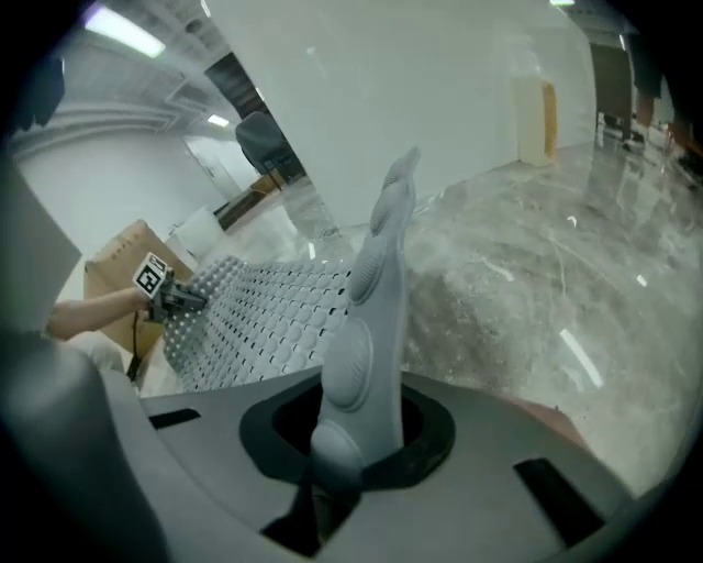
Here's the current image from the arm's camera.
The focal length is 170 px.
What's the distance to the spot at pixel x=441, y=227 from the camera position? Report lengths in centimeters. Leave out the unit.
21.5

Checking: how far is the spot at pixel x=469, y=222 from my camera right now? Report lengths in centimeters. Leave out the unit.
19.6

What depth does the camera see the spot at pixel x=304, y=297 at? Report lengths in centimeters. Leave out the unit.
23.3

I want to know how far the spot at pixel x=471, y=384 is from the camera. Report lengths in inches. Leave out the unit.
3.7

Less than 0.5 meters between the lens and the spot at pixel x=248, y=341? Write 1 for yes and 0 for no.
1

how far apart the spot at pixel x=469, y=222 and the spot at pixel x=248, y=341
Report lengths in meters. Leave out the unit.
0.365

